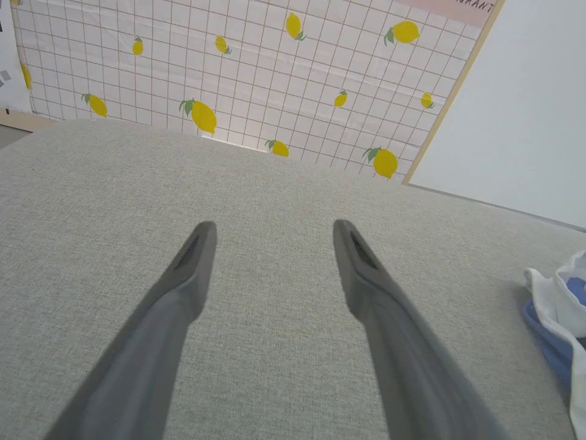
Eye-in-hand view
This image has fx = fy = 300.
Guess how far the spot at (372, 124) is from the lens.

Maybe 35.6 in.

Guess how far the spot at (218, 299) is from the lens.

Maybe 8.4 in.

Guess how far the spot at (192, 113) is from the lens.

Maybe 35.1 in.

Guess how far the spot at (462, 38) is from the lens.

Maybe 30.4 in.

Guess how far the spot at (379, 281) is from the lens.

Maybe 3.2 in.

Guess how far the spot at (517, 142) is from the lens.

Maybe 43.6 in.

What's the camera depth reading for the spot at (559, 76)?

Roughly 38.3 in.

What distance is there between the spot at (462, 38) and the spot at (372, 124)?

approx 11.7 in

